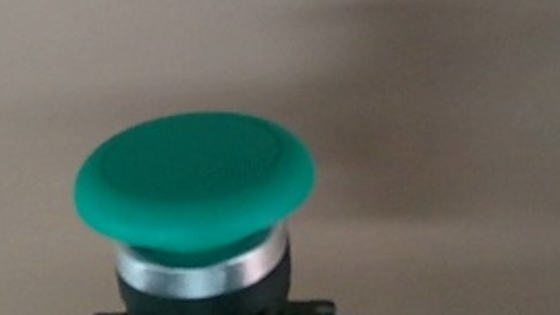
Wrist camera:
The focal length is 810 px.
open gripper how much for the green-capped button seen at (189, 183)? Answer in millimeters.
It's about 38 mm across.

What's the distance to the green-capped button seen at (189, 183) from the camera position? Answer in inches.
That's 5.0 in.

